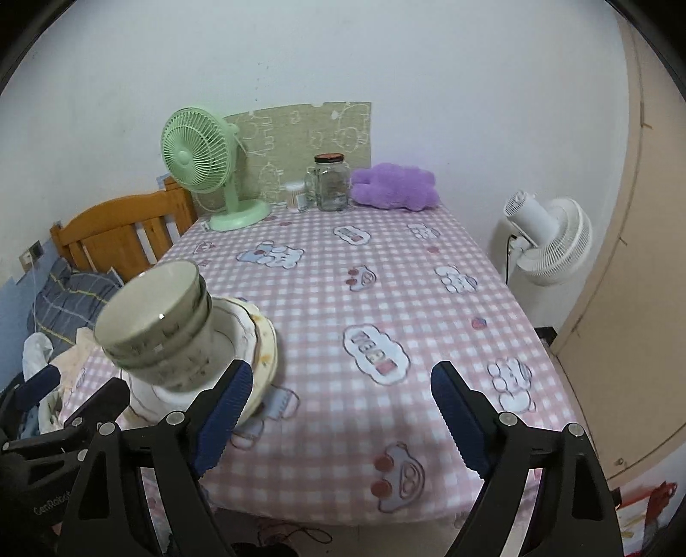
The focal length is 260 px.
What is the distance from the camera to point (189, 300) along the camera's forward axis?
0.193m

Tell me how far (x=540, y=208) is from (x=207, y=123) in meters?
0.827

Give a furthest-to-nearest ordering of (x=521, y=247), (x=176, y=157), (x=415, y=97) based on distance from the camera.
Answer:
1. (x=521, y=247)
2. (x=415, y=97)
3. (x=176, y=157)

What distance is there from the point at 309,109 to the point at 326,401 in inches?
26.76

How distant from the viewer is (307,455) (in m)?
0.212

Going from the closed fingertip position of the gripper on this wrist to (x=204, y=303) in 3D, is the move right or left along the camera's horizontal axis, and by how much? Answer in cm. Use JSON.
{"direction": "left", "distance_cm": 12.3}

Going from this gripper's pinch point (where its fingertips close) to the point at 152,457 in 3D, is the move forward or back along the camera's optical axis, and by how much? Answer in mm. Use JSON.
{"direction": "back", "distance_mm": 79}

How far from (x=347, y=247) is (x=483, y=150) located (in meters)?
0.543

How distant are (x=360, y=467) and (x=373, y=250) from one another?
37.8 centimetres

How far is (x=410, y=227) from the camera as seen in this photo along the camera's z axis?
1.850 ft

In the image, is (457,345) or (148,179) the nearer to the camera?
(457,345)

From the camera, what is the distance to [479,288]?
1.284ft

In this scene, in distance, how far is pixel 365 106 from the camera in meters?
0.566

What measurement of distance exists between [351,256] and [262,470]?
1.225 feet

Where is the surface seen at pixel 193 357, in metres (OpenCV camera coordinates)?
(-0.131, 0.056, 0.204)

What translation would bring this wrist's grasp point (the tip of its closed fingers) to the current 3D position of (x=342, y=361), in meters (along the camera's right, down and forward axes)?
(0.001, 0.042, 0.170)

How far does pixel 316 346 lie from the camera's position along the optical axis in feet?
1.043

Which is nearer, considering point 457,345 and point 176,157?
point 457,345

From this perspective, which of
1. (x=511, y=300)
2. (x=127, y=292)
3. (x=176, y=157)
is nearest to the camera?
(x=127, y=292)

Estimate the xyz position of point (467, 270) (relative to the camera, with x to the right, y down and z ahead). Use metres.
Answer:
(0.225, -0.041, 0.431)

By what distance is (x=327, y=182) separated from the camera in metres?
0.603

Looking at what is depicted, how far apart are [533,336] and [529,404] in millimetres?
117

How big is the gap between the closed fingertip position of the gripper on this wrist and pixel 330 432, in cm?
14.2

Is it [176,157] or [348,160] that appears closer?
[176,157]

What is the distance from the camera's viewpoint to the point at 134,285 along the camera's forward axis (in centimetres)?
22.8

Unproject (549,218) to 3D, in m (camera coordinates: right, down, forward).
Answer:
(0.575, -0.209, 0.538)

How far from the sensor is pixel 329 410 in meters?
0.250
